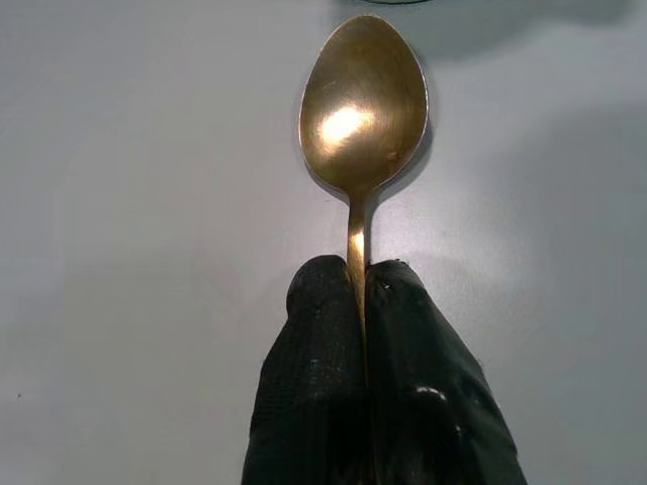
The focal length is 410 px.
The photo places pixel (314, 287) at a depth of 8.2 centimetres.
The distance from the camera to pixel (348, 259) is 10.8 centimetres.
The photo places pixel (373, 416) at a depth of 6.4 centimetres.
